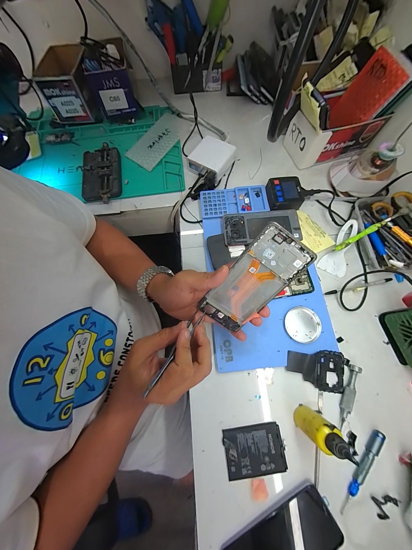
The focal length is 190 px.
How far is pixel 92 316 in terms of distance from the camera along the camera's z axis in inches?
12.26

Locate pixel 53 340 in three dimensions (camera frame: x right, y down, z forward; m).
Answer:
(-0.176, 0.075, 0.221)

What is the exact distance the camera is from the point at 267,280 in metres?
0.262

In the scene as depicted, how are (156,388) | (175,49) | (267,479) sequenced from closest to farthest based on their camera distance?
(156,388)
(267,479)
(175,49)

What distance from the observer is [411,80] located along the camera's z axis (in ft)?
1.131

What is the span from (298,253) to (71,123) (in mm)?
698

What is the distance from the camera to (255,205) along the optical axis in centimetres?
43.0

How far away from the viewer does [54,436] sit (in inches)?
8.68

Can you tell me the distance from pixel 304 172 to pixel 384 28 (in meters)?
0.306

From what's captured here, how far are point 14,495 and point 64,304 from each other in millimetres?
191

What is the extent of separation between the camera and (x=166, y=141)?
0.495 m

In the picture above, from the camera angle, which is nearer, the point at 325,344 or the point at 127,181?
the point at 325,344

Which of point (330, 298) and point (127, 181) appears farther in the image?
point (127, 181)

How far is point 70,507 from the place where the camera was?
24.7cm

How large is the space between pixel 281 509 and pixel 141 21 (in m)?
1.056

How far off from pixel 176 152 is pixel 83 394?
548 millimetres

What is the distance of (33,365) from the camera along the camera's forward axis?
201 mm

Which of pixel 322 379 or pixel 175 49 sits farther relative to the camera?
pixel 175 49

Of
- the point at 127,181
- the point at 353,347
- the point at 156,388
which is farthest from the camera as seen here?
the point at 127,181

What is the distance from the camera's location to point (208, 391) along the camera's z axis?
1.098 feet

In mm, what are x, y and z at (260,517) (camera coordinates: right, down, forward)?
(79, 352, 278)

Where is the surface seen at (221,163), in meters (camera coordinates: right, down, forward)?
(0.035, -0.255, 0.439)

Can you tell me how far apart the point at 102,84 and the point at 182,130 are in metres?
0.209
